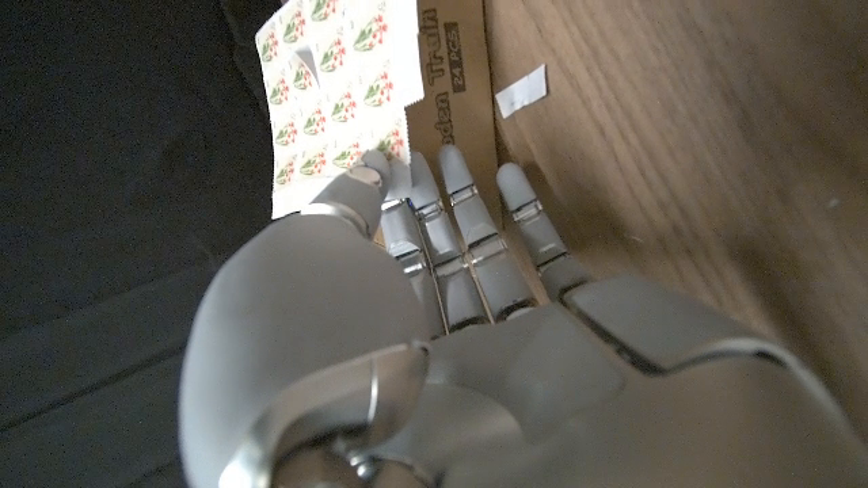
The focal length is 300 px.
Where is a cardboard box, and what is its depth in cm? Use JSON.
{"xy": [467, 61], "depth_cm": 16.7}
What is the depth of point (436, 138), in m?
0.171
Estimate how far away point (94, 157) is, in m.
0.377
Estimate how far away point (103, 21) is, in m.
0.429
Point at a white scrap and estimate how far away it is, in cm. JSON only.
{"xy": [520, 92], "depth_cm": 16.0}
